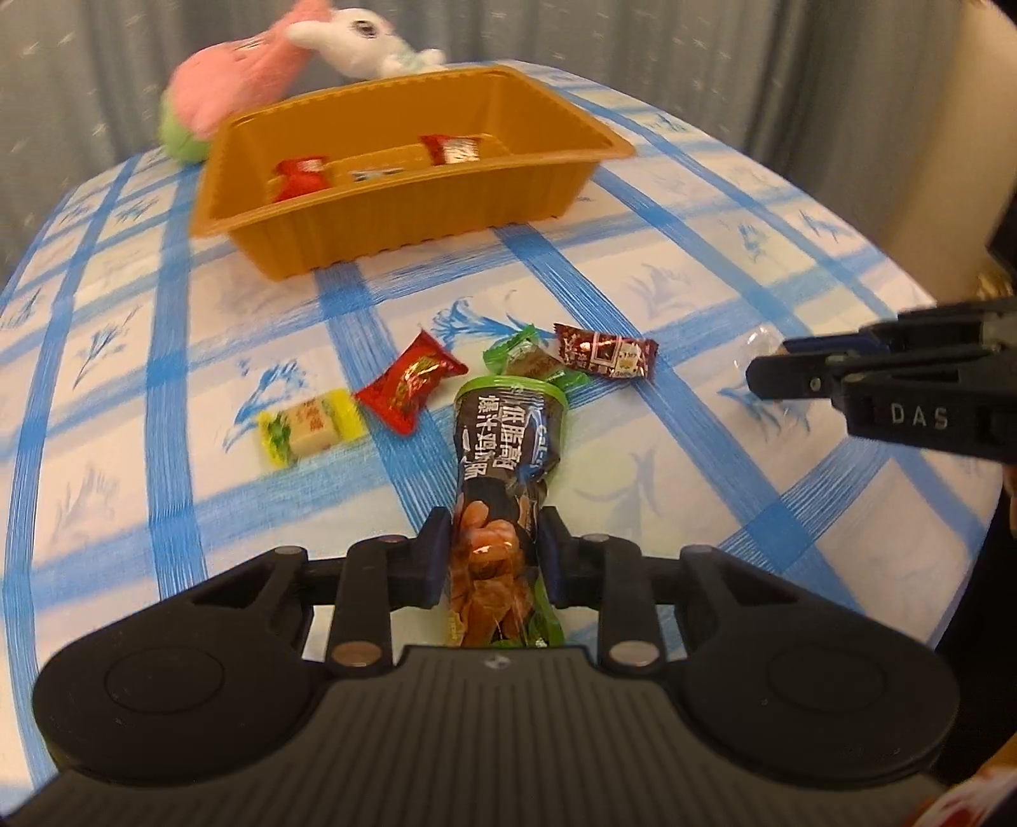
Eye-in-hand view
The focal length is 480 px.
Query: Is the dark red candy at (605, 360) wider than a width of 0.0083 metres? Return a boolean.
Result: True
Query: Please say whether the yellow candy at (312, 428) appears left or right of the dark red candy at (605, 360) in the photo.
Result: Left
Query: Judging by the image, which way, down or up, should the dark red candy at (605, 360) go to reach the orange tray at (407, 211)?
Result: Up
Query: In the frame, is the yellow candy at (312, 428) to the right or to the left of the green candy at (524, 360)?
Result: Left
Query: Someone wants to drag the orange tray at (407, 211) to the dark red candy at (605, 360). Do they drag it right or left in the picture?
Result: Right
